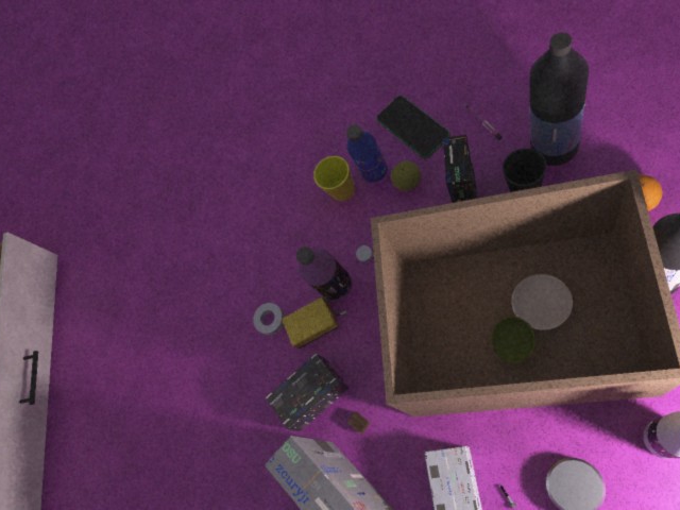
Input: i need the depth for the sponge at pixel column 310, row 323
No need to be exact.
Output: Approximately 1.14 meters
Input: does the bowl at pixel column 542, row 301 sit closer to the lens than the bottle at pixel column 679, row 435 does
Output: No
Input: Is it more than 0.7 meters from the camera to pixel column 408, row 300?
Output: Yes
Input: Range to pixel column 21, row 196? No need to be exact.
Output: Approximately 1.55 meters
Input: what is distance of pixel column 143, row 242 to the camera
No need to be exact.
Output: Approximately 1.37 meters
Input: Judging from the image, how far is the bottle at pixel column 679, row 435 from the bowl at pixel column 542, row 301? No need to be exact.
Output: Approximately 0.33 meters
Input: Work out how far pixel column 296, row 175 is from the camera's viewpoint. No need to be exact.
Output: Approximately 1.31 meters
